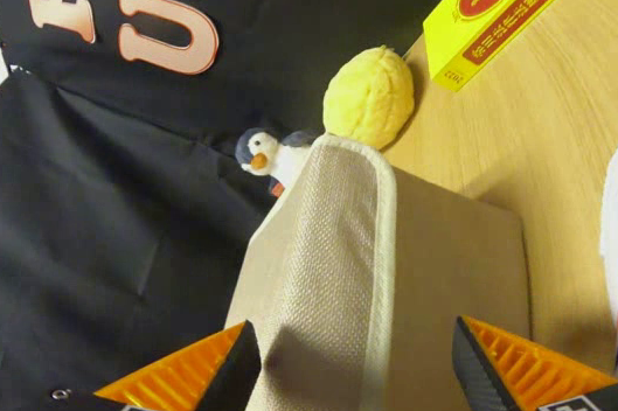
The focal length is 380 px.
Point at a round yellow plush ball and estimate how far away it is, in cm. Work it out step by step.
Pixel: (367, 98)
Endpoints: (330, 80), (412, 108)
Span in pixels = √((412 − 330)² + (108 − 80)²) = 87 px
Real span ≈ 12.5 cm
Distance from the camera = focal length × real span / span in pixels = 380 × 12.5 / 87 = 54.6 cm
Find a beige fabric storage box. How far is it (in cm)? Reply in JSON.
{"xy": [382, 256], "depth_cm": 17.6}
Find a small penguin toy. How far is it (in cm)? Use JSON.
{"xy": [269, 157], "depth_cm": 74.1}
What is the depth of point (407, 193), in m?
0.209
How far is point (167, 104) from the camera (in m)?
1.087
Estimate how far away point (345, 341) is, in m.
0.144
